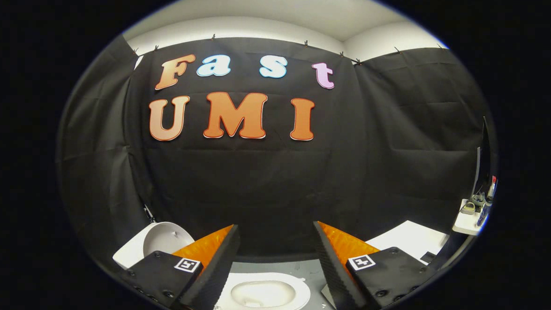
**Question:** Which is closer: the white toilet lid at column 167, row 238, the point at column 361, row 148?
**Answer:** The white toilet lid at column 167, row 238 is in front.

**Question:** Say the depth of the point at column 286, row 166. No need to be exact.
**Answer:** I'd say 103 cm.

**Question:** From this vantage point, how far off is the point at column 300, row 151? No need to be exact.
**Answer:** Around 105 cm.

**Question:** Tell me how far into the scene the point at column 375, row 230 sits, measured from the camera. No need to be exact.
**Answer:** That's 99 cm.

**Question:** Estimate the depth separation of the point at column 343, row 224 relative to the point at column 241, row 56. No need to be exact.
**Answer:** About 18 cm.

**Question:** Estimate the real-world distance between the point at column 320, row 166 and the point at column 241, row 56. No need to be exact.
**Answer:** They're about 115 cm apart.

